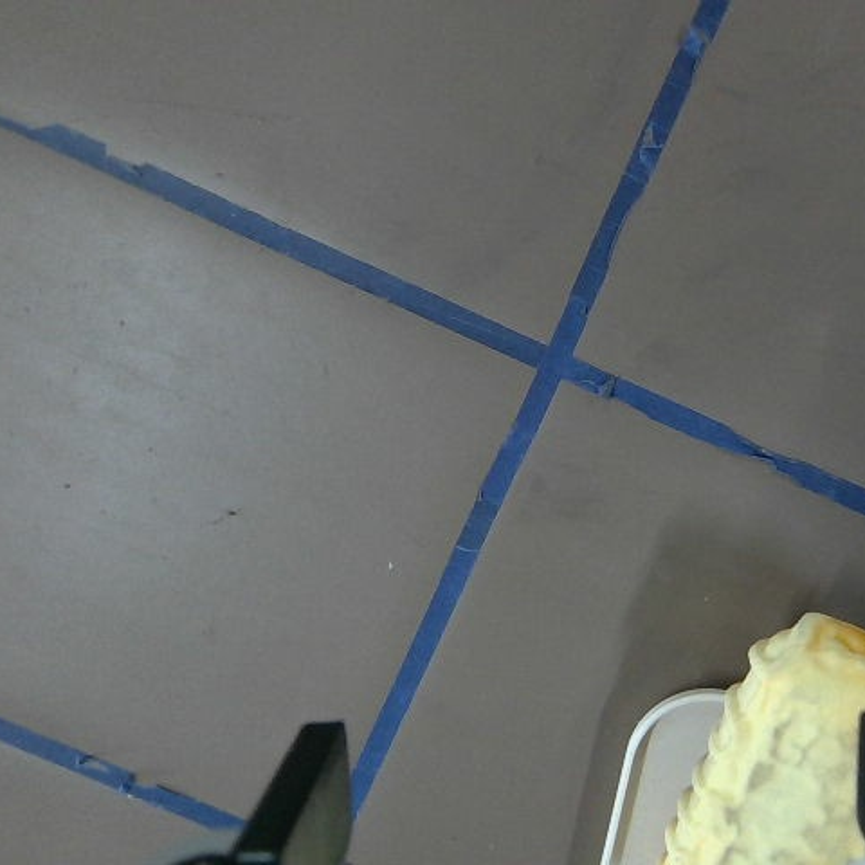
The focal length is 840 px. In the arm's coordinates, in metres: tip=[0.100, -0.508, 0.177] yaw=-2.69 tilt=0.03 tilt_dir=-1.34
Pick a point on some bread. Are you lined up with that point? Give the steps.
Bread: at (770, 801)
Where the gripper would land: (563, 537)
Gap right in the image ≈ 0.071 m
Gap up in the image ≈ -0.089 m
Image right, in the arm's axes = (cos(yaw), sin(yaw)) = (cos(-2.69), sin(-2.69)) = (-0.900, -0.436)
Image up, in the arm's axes = (-sin(yaw), cos(yaw)) = (0.436, -0.900)
Move = gap right · image right + gap up · image up = 0.071 · (-0.900, -0.436) + (-0.089) · (0.436, -0.900) = (-0.103, 0.049) m
New position = tip + move = (0.100, -0.508) + (-0.103, 0.049) = (-0.003, -0.459) m
Distance to move = √((-0.103)² + 0.049²) = 0.114 m
Lined up (within 0.02 m)? 0.114 ≥ 0.02, so no
